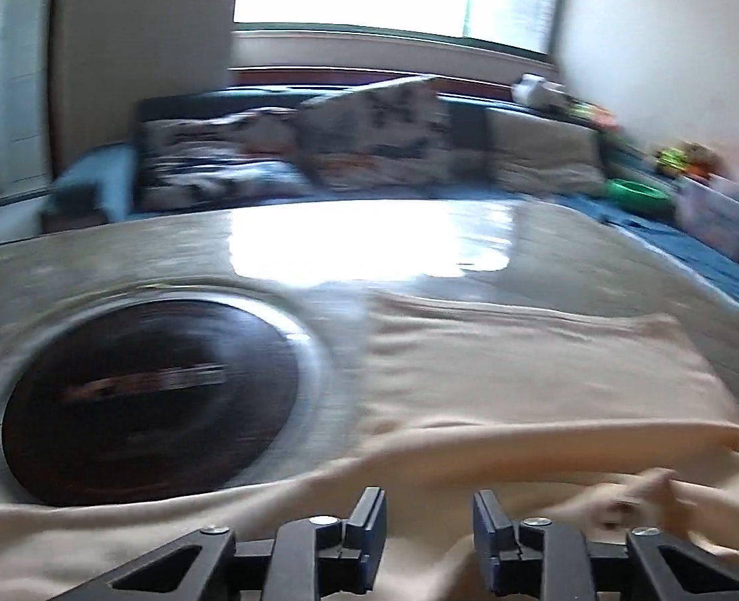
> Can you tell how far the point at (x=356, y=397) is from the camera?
300 mm
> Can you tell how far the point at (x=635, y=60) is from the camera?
2340 mm
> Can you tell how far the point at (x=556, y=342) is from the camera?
371 mm
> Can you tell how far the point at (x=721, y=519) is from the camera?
155 mm
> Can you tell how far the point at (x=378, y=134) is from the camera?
2004 mm
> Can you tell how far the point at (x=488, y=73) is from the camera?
2880 mm
